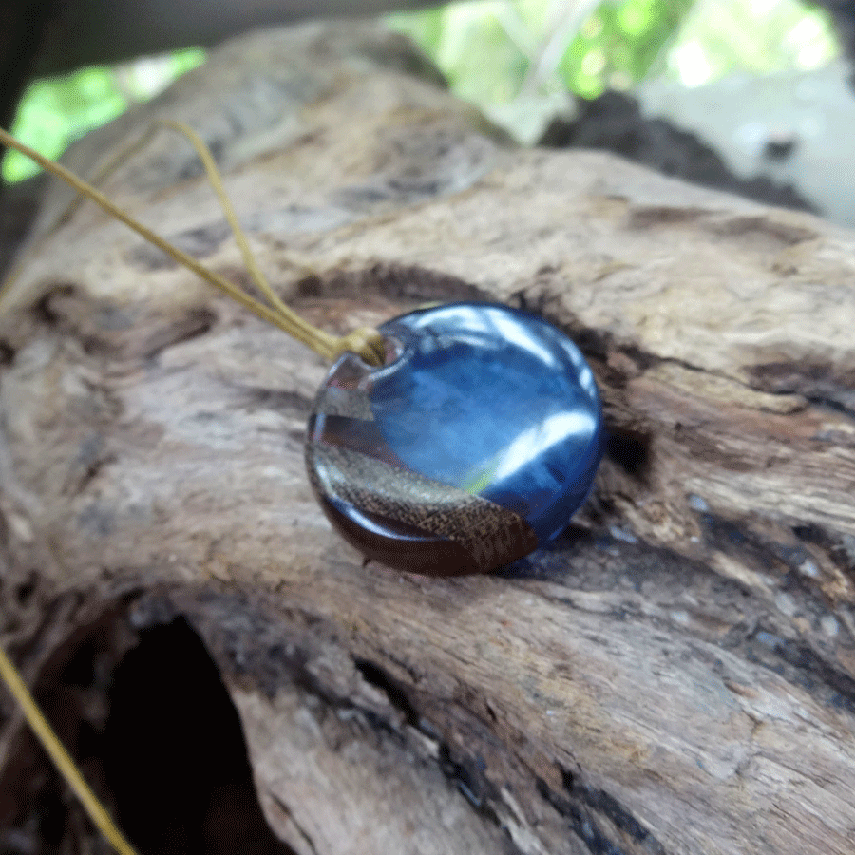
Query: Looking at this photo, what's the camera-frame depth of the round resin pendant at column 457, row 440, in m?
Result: It's roughly 0.104 m from the lens.
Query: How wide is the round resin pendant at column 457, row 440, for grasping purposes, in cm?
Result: 3.1 cm or so.
